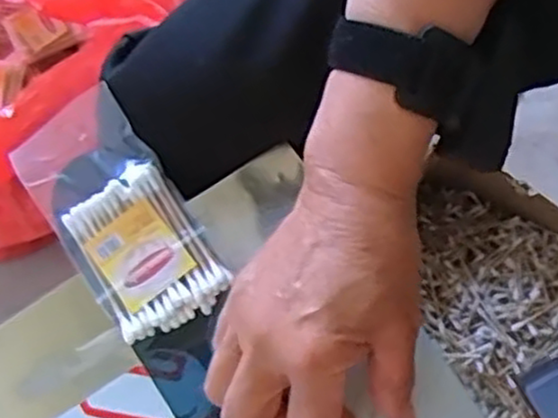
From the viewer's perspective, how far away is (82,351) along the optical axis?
377mm

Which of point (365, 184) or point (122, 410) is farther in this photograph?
point (122, 410)

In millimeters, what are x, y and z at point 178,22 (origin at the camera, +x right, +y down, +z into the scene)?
(-53, -99, 386)

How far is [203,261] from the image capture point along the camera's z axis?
37.3 centimetres

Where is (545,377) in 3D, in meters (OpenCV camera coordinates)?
(0.106, 0.067, 0.281)

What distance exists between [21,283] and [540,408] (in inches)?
31.72

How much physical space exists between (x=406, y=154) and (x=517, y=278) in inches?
17.97

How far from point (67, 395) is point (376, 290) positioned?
17.3cm

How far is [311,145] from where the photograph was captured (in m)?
0.32

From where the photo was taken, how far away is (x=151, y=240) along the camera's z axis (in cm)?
37.4

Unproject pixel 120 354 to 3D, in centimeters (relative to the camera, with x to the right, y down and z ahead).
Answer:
(-7.9, 7.3, 37.6)

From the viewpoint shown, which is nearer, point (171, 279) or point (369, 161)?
point (369, 161)

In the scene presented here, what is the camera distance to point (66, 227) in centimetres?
38.7

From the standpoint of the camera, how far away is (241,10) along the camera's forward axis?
365 mm

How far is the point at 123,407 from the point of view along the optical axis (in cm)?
37.1

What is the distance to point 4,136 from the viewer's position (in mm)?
636

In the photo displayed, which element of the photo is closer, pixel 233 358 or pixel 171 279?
pixel 233 358

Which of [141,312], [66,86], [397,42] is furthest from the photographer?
[66,86]

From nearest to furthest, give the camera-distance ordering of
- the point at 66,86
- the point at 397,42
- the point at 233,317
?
1. the point at 397,42
2. the point at 233,317
3. the point at 66,86

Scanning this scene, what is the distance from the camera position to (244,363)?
1.026 feet

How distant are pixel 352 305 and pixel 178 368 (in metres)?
0.12

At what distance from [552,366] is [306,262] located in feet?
0.36

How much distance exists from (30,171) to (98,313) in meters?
0.08
